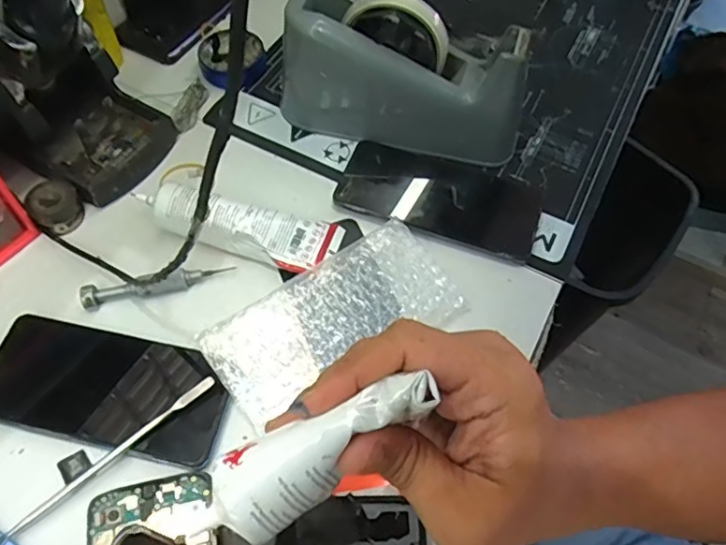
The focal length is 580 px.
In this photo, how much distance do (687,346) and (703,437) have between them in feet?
3.817

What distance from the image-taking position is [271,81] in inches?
21.21

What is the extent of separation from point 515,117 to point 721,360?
3.769 ft

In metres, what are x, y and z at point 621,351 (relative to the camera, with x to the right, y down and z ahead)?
(0.568, 0.174, 1.294)

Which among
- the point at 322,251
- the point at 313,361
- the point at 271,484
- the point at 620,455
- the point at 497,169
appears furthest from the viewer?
the point at 497,169

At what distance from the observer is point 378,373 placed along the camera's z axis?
218 millimetres

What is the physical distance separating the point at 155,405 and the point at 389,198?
0.374 meters

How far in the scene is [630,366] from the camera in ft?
4.234

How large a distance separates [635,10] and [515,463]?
1.931 ft

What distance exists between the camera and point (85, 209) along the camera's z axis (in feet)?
1.507

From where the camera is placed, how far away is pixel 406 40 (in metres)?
0.459

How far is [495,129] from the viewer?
47.0cm

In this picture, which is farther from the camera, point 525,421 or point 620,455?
point 620,455

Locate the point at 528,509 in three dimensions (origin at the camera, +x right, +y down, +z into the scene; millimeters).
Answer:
(63, 91, 224)

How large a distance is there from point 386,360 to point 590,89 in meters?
0.457

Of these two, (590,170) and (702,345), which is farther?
(702,345)

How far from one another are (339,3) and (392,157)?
0.440 feet

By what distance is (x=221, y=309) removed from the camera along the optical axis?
0.418 meters

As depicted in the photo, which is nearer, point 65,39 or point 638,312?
point 65,39

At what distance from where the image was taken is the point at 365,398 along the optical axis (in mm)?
214

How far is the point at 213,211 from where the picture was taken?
42.5cm

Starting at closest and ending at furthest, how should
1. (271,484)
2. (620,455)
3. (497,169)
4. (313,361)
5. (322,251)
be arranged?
(271,484) → (620,455) → (313,361) → (322,251) → (497,169)

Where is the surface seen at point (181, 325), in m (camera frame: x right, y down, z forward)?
(-0.130, 0.038, 0.410)
